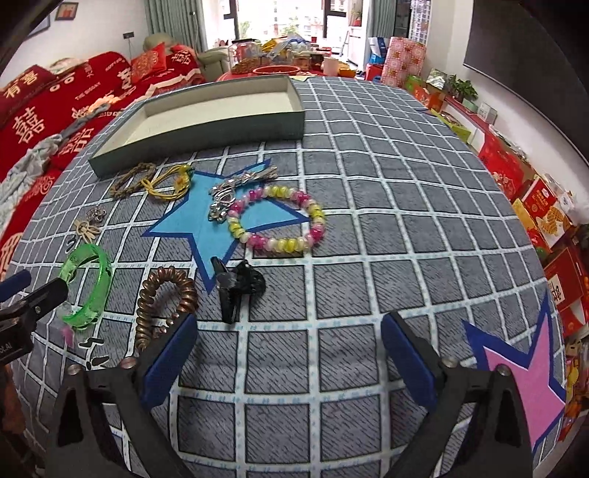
point-to-point distance the spot at [434, 361]–the spot at [123, 222] (cm): 24.7
the spot at [434, 361] distance from viewpoint (cm): 6.4
the spot at [260, 104] depth value (cm): 30.3
camera-to-spot at [122, 306] distance (cm): 12.9
the spot at [123, 222] rearward offset from the spot at [246, 378] (cm): 6.6
